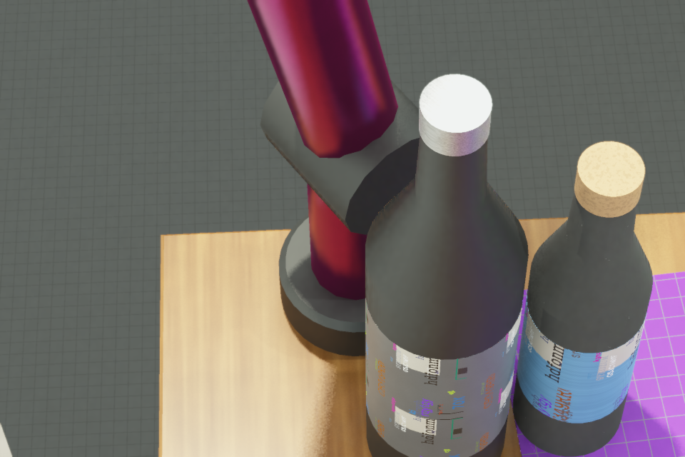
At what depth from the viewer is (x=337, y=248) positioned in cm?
101.9

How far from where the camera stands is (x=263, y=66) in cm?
238.0

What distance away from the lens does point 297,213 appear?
2.262 m

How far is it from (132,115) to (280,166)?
19.6 centimetres

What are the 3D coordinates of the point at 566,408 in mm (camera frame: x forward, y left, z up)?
(997, -116, -93)

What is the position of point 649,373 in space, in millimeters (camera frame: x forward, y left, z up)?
(1071, -170, -80)

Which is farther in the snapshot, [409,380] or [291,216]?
[291,216]

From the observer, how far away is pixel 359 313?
1055 millimetres

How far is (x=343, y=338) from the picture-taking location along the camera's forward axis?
3.477 feet

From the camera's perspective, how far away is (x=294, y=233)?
108.3 cm

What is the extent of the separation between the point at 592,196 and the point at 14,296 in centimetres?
143.2

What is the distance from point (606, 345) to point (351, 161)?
0.505 ft

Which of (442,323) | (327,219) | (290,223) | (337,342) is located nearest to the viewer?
(442,323)

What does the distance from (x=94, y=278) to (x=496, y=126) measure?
515 millimetres

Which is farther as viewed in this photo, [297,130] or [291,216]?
[291,216]

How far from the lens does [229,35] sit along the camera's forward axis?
240.7cm

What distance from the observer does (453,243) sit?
85.3cm
